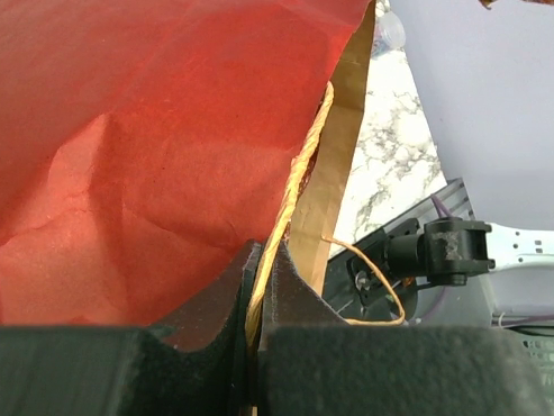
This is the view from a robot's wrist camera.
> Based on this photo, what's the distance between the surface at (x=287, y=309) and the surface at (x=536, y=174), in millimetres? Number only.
827
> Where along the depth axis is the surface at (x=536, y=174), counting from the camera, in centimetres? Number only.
76.8
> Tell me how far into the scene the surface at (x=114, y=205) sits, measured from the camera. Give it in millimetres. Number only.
149
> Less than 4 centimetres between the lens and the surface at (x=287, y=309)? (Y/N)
N
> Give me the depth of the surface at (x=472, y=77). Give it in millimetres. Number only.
785
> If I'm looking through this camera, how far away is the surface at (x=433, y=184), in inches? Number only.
31.6
